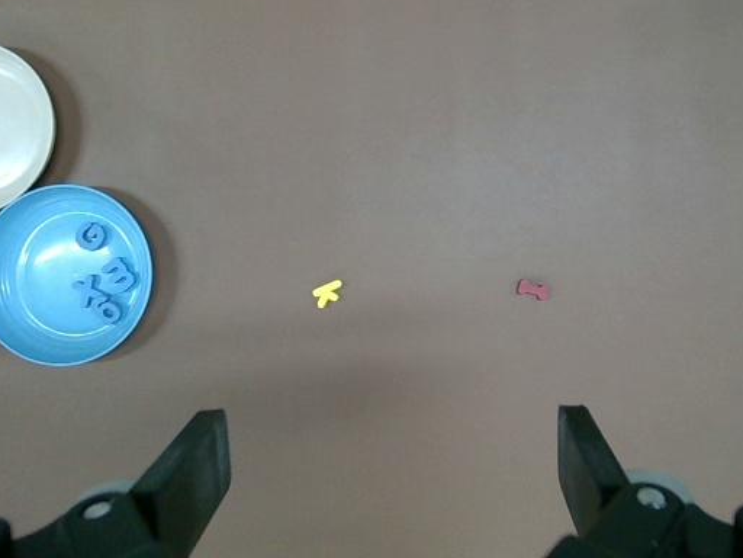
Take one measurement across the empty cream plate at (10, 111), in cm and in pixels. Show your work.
Real size ≈ 17.1 cm
Opposite edges: (10, 51), (10, 202)
Size in pixels = 202 − 51 = 151 px
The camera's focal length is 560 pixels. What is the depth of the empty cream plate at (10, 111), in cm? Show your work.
Distance = focal length × real size / size in pixels = 560 × 17.1 / 151 = 63.4 cm
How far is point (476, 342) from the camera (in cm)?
62.4
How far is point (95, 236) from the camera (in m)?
0.630
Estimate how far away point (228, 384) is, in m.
0.626
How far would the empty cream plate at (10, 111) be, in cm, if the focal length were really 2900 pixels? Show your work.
Distance = focal length × real size / size in pixels = 2900 × 17.1 / 151 = 328.4 cm
